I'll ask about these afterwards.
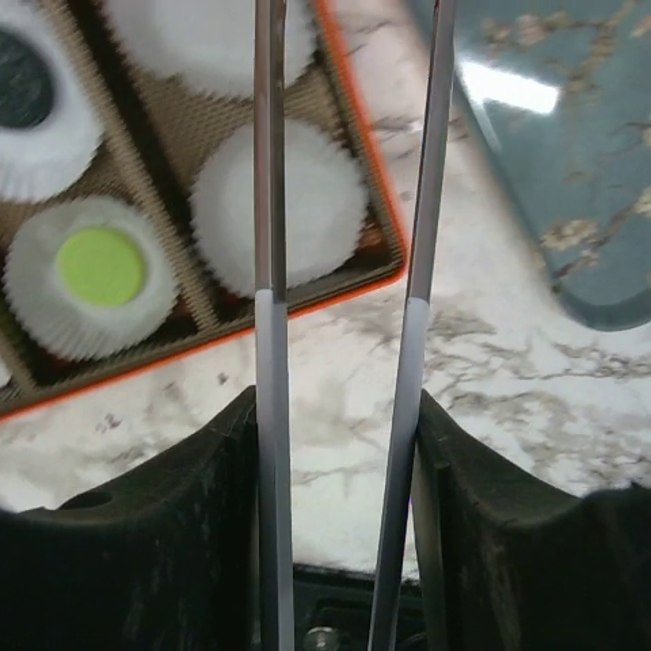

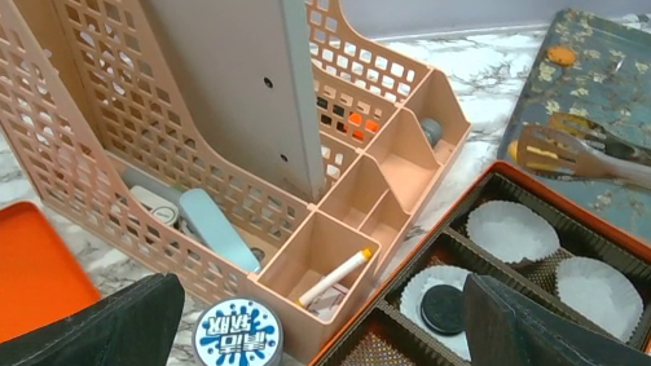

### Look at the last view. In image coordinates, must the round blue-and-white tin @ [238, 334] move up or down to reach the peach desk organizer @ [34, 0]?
up

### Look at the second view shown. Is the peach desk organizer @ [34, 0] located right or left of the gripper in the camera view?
left

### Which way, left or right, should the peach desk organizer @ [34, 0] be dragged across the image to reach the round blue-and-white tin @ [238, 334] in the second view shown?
right

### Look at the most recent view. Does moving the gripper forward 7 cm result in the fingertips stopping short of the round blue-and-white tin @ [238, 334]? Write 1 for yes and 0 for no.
1

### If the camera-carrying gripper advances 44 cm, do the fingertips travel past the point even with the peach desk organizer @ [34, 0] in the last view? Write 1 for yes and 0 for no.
1

